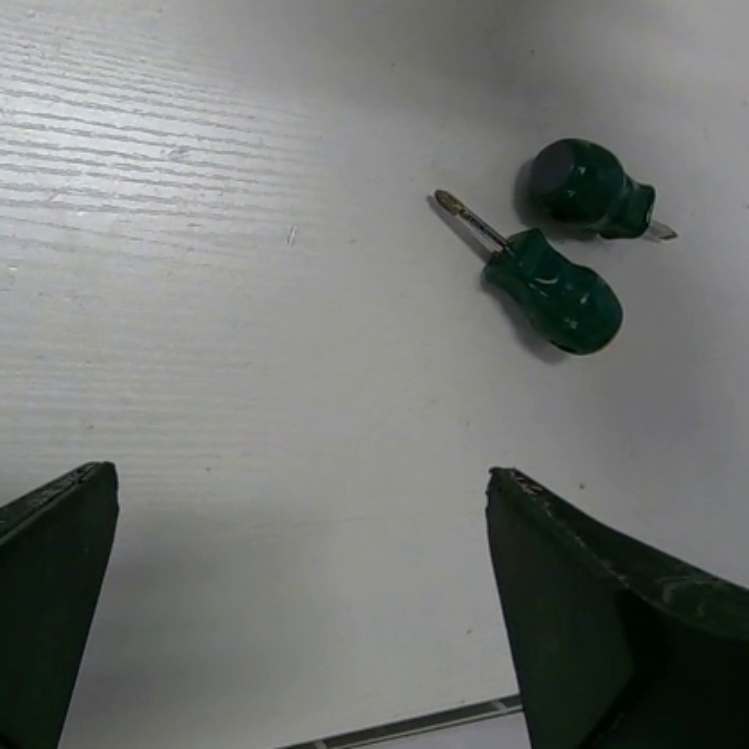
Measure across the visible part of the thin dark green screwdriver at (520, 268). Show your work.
Real span ≈ 2.5 cm
Edges: (501, 289), (546, 242)
Span in the image = √((546 − 501)² + (289 − 242)²) = 65 px
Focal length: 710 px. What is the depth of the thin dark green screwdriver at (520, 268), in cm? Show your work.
Depth = focal length × real span / span in the image = 710 × 2.5 / 65 = 27.3 cm
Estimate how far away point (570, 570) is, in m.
0.097
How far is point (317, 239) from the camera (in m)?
0.265
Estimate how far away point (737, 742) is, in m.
0.059
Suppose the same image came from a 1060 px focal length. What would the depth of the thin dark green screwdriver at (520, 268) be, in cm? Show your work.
Depth = focal length × real span / span in the image = 1060 × 2.5 / 65 = 40.8 cm
